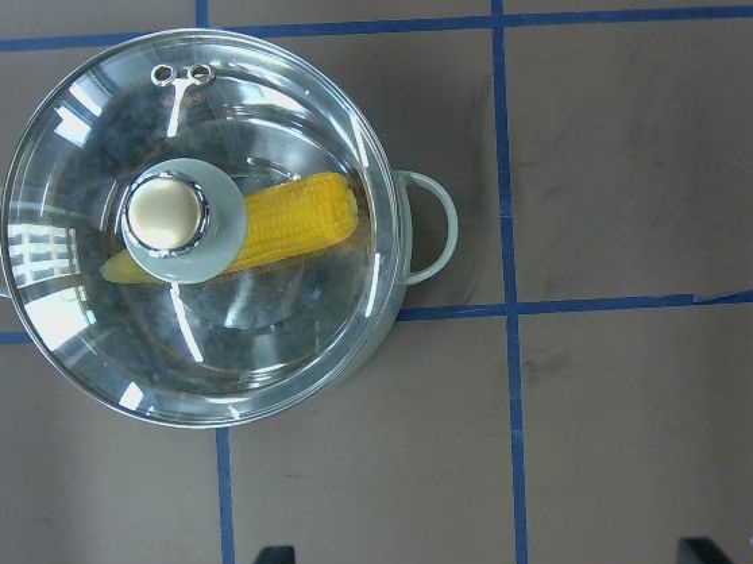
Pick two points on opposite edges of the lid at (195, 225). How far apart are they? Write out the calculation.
Actual span ≈ 24.3 cm
Edge pixels: (54, 88), (345, 371)
Span in pixels = √((345 - 54)² + (371 - 88)²) = 406 px
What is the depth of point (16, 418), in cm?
51.0
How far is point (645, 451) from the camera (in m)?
0.523
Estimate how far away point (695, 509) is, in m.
0.525
